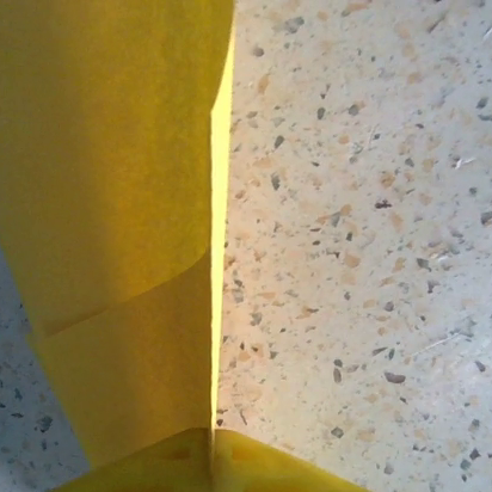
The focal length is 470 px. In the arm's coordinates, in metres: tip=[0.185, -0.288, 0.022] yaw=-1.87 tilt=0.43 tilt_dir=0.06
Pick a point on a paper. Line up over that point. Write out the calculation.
Paper: pixel (91, 137)
Spot straight below the gripper: (219, 433)
Gap right in the image: about -0.028 m
Gap up in the image: about 0.066 m
Image right, in the arm's axes = (cos(yaw), sin(yaw)) = (cos(-1.87), sin(-1.87)) = (-0.295, -0.956)
Image up, in the arm's axes = (-sin(yaw), cos(yaw)) = (0.956, -0.295)
Move = gap right * image right + gap up * image up = -0.028 * (-0.295, -0.956) + 0.066 * (0.956, -0.295) = (0.071, 0.007) m
New position = tip + move = (0.185, -0.288) + (0.071, 0.007) = (0.256, -0.281) m
Distance to move = sqrt(0.071^2 + 0.007^2) = 0.071 m
Lined up before the move (within 0.02 m)? 0.071 >= 0.02, so no
